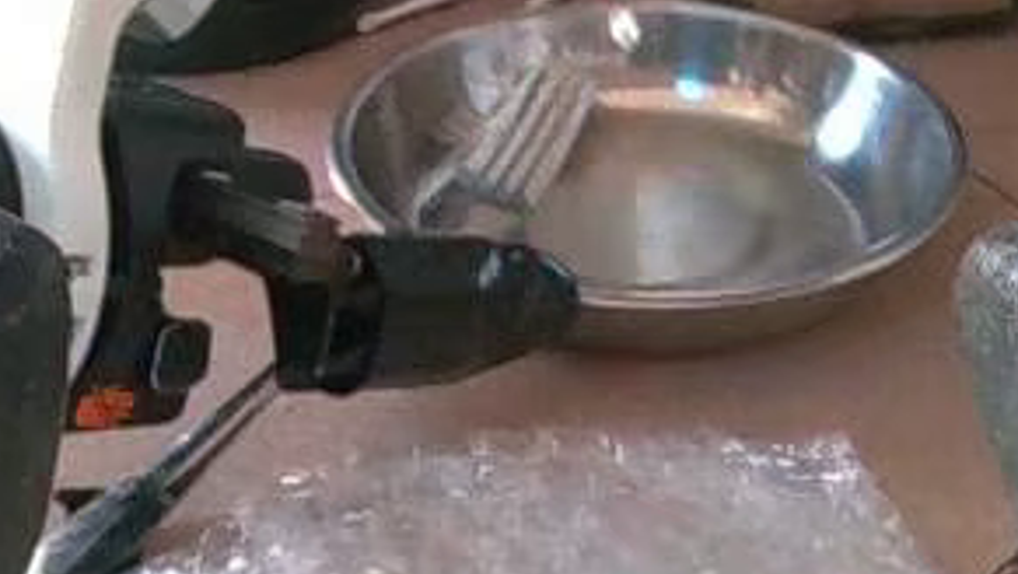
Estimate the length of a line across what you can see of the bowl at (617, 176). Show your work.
True size ≈ 15.6 cm
Edge pixels: (337, 176), (963, 176)
Size in pixels = 963 - 337 = 626 px
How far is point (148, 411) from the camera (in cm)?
24.6
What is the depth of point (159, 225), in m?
0.237
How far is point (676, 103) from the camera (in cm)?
42.3
